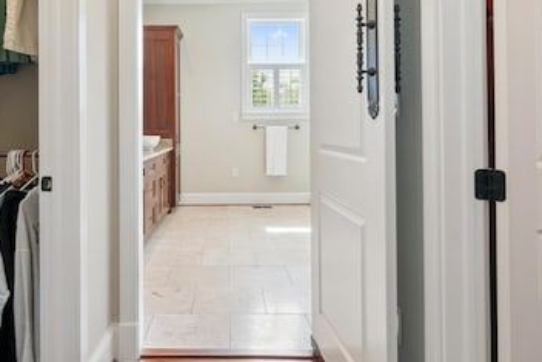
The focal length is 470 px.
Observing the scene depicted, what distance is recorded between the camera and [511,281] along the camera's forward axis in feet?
4.43

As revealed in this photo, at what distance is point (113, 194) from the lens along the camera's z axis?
84.2 inches

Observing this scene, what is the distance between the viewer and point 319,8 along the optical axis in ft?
6.66

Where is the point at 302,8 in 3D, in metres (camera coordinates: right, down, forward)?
(0.43, -2.42, 6.47)

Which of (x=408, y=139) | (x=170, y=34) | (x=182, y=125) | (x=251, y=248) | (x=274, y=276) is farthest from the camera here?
(x=182, y=125)

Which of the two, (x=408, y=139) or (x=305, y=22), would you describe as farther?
(x=305, y=22)

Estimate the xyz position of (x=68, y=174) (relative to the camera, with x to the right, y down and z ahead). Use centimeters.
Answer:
(-70, -2, 158)

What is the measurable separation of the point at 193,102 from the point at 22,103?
4552 mm

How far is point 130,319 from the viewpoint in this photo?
7.16 feet

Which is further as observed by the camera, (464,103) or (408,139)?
(408,139)

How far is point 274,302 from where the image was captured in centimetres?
294

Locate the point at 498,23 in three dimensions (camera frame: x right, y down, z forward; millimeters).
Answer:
(598, -422, 1281)

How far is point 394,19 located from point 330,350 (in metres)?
1.30

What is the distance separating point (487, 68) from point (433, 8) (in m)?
0.22

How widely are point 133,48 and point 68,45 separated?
58cm

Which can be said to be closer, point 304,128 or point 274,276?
point 274,276

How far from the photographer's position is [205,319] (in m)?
2.66

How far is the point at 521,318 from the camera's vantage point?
4.48ft

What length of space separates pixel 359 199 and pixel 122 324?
4.14ft

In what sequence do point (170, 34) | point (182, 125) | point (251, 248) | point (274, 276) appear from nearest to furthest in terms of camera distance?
point (274, 276) → point (251, 248) → point (170, 34) → point (182, 125)

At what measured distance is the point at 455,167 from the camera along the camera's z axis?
1.36 metres

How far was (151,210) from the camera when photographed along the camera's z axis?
14.3ft

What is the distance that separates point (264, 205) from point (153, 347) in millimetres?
4257
